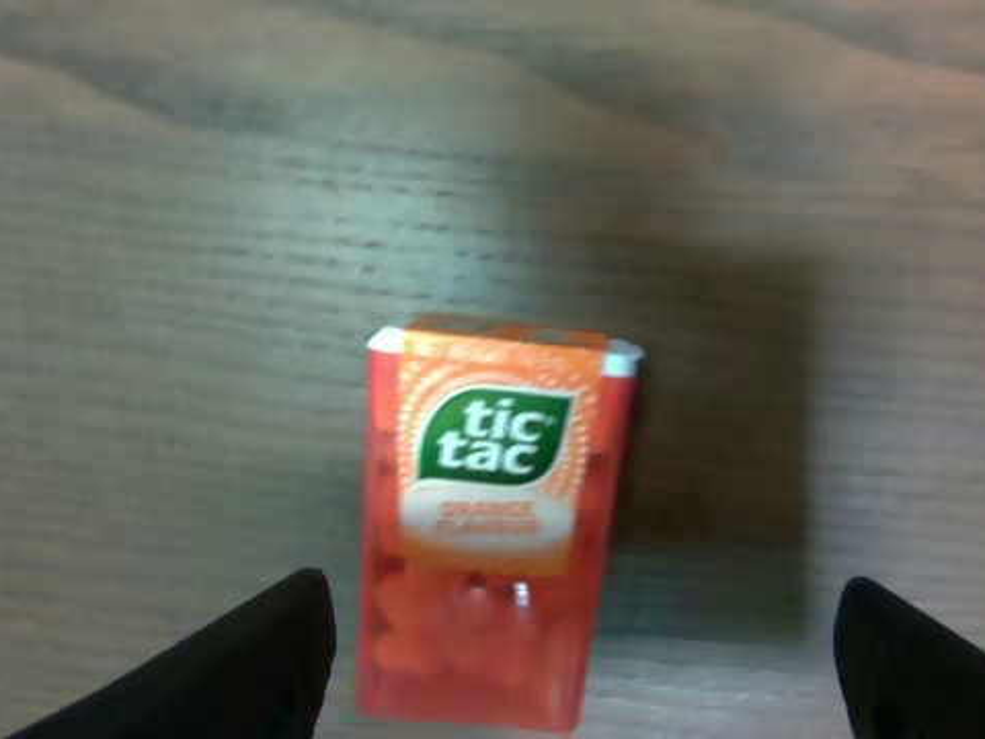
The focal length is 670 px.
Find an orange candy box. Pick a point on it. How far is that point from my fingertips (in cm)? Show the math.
Where the fingertips would meet: pixel (572, 617), depth ~ 9.6 cm
Orange candy box: pixel (499, 397), depth ~ 9.6 cm
Forward = object depth - fingertip depth = 9.6 - 9.6 = 0.0 cm
Right of the fingertips ~ -1.0 cm
Down from the fingertips ~ -3.2 cm
Total distance = sqrt(forward**2 + right**2 + down**2) = sqrt(0.0**2 + (-1.0)**2 + (-3.2)**2) = 3.4 cm
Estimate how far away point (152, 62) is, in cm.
9.7
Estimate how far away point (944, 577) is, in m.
0.113
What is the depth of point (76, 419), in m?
0.106
